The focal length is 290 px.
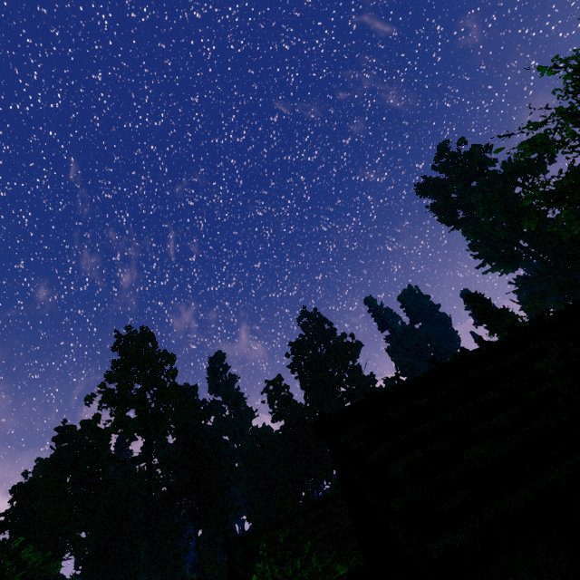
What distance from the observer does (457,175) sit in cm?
7156

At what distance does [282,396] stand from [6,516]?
47543mm

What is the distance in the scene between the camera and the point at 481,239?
250ft

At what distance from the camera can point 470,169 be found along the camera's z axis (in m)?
70.6

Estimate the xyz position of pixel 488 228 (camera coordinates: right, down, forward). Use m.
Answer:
(45.88, -14.17, 67.19)

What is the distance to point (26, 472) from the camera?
62.0 meters

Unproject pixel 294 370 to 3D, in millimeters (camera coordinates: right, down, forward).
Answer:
(1205, 19394, 70125)

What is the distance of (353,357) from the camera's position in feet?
247

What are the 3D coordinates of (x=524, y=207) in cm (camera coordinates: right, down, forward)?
(5342, -1891, 6612)

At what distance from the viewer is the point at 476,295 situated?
45531 millimetres

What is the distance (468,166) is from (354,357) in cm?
5575

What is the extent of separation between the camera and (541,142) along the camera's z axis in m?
57.2

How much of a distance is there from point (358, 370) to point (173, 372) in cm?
4760

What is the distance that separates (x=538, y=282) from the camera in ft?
236

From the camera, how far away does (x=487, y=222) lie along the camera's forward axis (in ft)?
220
